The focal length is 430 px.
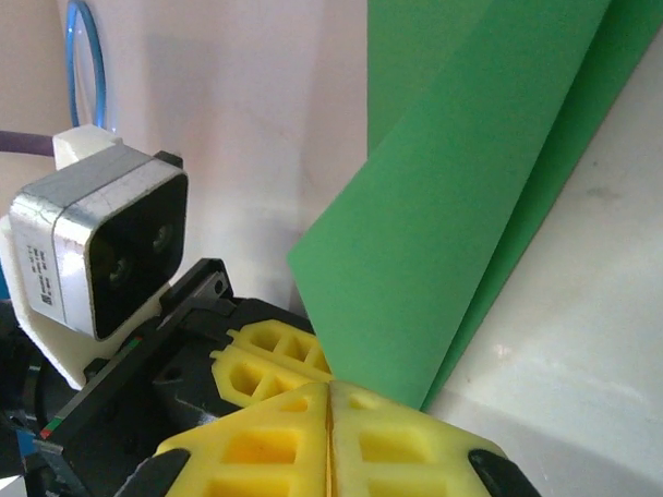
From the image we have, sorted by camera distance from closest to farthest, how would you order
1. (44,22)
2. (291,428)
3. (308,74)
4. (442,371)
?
(291,428)
(442,371)
(308,74)
(44,22)

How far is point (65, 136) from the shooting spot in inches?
5.08

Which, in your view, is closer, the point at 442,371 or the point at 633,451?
the point at 633,451

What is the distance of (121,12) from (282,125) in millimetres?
270

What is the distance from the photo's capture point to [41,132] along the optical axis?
620 millimetres

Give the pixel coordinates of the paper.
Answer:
(456, 185)

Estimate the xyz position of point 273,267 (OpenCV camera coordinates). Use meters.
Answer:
(-0.029, 0.009, 0.211)

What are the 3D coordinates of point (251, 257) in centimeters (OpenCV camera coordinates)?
(-4.3, 0.5, 22.9)

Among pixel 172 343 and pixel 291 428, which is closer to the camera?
pixel 291 428

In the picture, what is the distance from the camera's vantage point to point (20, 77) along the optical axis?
0.600m

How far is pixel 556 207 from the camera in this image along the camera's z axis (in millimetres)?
96

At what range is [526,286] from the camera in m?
0.105

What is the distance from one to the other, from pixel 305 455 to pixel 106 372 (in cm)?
10.1

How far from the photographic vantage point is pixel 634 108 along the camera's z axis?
8.1 cm

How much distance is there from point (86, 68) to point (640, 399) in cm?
59.6

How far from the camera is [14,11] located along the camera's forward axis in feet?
1.938

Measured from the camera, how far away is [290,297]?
0.201 m

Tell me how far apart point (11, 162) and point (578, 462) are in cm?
74.2
